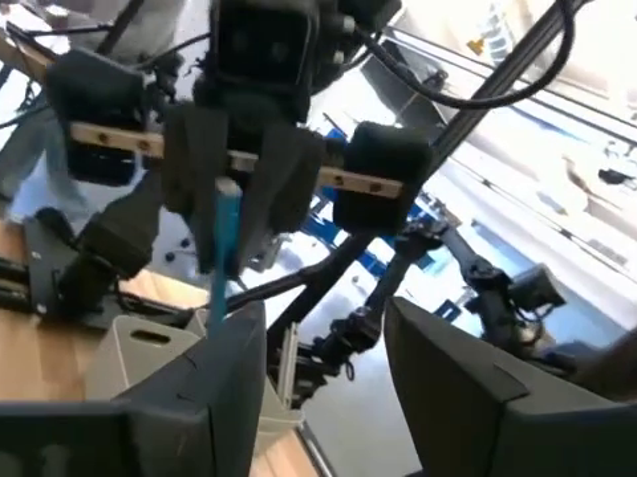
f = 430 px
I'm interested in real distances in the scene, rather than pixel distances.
d(point <548, 391>, point <588, 172>) - 4.26 meters
point <588, 172> depth from viewpoint - 3.69 meters
point <603, 241> z-depth - 3.79 meters
point <320, 346> distance from viewpoint - 1.00 meters
point <524, 119> z-depth - 3.85 meters
distance from camera to point <458, 60> - 3.01 meters
camera proximity point <616, 265> vs point <548, 391> - point <548, 391>
line length point <458, 60> to point <603, 241> - 2.05 meters
